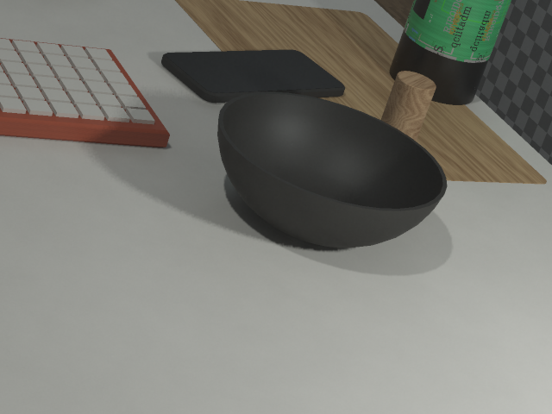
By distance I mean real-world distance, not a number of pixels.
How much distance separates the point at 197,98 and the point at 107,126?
0.447 ft

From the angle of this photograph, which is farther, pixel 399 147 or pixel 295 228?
pixel 399 147

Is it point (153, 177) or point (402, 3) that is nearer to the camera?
point (153, 177)

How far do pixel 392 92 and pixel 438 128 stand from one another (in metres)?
0.167

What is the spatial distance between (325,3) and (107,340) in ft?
2.212

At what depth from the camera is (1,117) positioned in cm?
115.3

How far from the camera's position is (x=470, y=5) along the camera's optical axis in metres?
1.411

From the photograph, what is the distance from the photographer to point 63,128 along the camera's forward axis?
3.854 ft

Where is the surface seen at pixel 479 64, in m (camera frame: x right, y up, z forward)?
(0.169, 0.119, 1.445)

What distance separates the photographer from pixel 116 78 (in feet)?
4.124

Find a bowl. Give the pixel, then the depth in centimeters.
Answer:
(327,167), 123.2 centimeters

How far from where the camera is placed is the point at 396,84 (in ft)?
4.057

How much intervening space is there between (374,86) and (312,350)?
0.448 meters

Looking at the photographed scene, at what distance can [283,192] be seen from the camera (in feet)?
3.610

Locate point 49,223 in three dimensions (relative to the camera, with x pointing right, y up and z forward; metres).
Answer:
(-0.140, -0.010, 1.076)

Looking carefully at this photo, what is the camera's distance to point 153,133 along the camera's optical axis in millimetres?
1206

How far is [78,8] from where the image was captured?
1.399 meters

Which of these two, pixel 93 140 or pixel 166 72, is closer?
pixel 93 140
